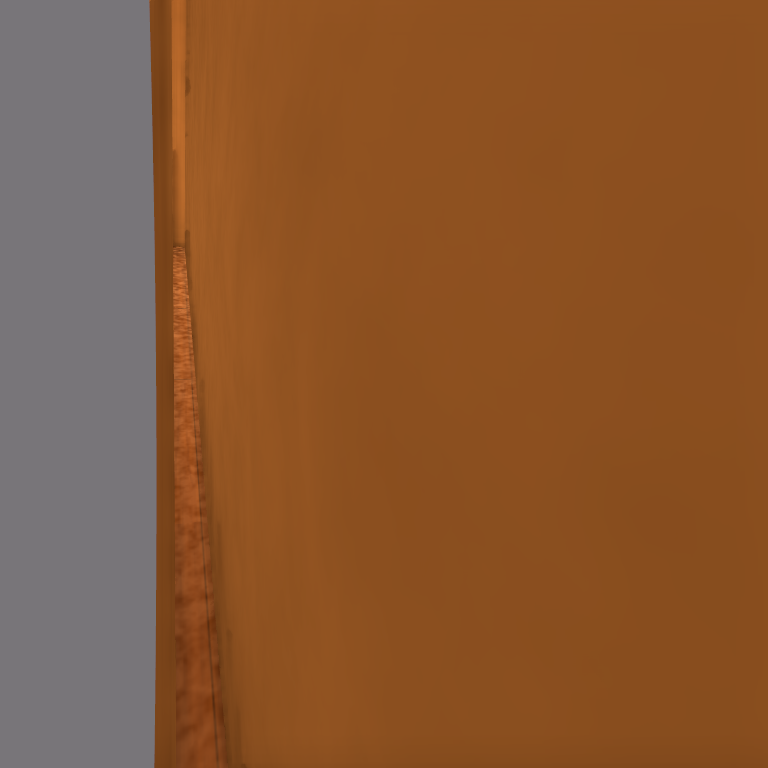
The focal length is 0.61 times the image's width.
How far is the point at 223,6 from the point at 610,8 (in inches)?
46.84

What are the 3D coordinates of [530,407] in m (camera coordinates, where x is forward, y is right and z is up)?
(0.145, 0.045, -0.007)

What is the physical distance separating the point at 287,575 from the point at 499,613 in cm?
34.6

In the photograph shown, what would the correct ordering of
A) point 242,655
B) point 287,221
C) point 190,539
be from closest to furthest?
point 287,221 < point 242,655 < point 190,539

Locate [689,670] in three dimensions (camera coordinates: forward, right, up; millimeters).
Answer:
(101, 65, -61)

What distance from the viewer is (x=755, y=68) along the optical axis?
8.9 centimetres

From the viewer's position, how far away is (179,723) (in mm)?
1062

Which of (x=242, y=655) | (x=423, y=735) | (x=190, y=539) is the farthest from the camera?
(x=190, y=539)

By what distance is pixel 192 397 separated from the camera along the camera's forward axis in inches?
88.31

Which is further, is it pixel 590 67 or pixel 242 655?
pixel 242 655

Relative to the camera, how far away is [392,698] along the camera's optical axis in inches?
9.41

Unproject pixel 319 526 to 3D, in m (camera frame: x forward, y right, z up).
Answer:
(0.358, -0.049, -0.107)

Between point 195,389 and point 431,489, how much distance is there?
2.307m

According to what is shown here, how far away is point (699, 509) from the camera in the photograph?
0.323 feet

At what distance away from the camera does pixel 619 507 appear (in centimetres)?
11.6

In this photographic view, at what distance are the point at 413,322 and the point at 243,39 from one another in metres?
0.743

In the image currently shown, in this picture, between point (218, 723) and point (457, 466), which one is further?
point (218, 723)

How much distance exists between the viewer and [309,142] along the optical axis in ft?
1.238

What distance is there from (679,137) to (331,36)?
0.999ft

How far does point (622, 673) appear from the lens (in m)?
0.116

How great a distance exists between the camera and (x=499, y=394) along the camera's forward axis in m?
0.159

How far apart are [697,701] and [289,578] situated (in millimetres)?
404

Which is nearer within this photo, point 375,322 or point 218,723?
point 375,322
